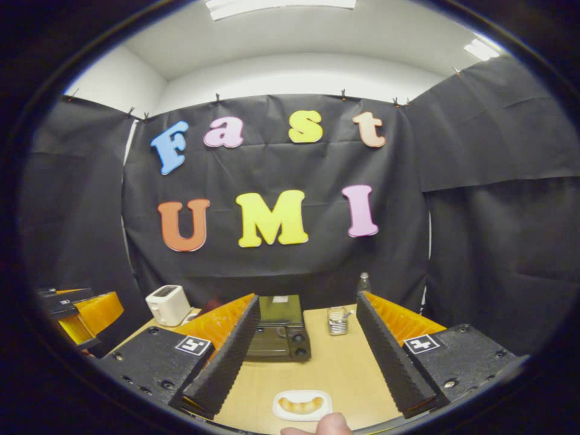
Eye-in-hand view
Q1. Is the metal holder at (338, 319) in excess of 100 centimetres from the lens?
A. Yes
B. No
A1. B

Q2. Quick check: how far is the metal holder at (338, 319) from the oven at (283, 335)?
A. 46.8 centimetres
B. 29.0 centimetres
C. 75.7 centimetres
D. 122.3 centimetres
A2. B

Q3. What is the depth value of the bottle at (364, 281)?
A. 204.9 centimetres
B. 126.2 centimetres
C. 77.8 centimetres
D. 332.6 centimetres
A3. C

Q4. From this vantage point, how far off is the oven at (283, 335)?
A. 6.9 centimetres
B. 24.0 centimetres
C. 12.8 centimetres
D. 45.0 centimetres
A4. D

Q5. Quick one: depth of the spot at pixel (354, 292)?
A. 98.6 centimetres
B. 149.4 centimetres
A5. A

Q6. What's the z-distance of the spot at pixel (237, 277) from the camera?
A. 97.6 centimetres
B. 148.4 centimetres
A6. A

